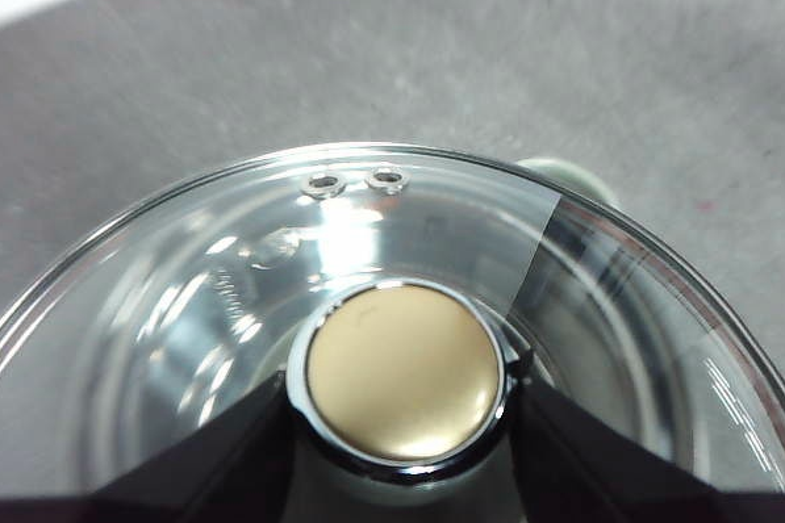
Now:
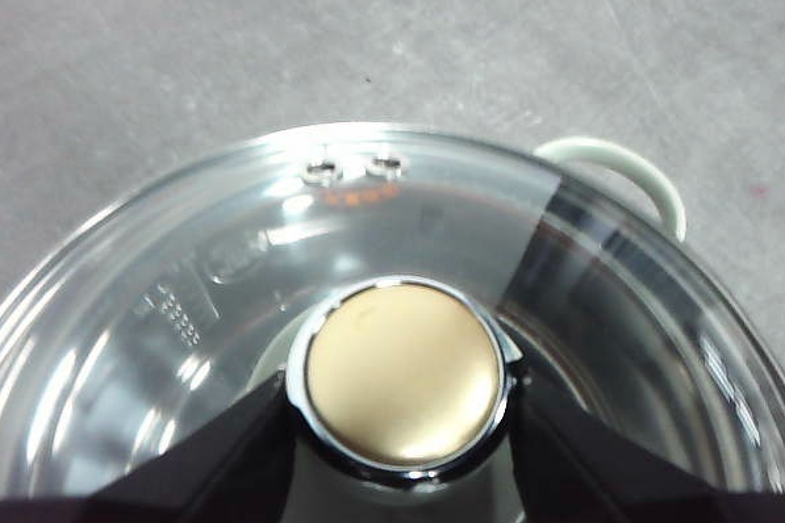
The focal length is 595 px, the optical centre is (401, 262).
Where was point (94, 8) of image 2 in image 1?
[138, 43]
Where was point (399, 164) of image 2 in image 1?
[399, 180]
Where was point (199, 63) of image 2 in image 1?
[229, 92]
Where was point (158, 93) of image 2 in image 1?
[195, 117]
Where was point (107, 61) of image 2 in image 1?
[151, 88]
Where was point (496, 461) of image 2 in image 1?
moved
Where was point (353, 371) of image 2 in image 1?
moved
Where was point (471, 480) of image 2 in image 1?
moved
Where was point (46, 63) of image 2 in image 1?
[98, 90]
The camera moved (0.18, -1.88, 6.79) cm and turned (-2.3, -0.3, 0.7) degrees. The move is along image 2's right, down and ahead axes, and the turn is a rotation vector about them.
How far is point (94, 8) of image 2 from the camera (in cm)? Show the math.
In image 1: (138, 43)
Lens distortion: small
Corrected for the turn = (138, 43) rotated by (2.3, 0.3, -0.7) degrees = (135, 19)
Shift in x = 135 - 94 = 41 px
Pixels from centre = 135 - 401 = -266 px
Depth = (focal length * move right - pixels from centre * move ahead) / shift = (595 * 0.18 - (-266) * 6.79) / 41 = (107.1 - (-1806.14)) / 41 = 1913.24 / 41 = 46.7 cm
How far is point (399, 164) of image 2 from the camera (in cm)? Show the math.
In image 1: (399, 180)
Lens distortion: small
Corrected for the turn = (399, 180) rotated by (2.3, 0.3, -0.7) degrees = (401, 156)
Shift in y = 156 - 164 = -8 px, too small to triangulate
Depth by eye ~ 22.5 cm
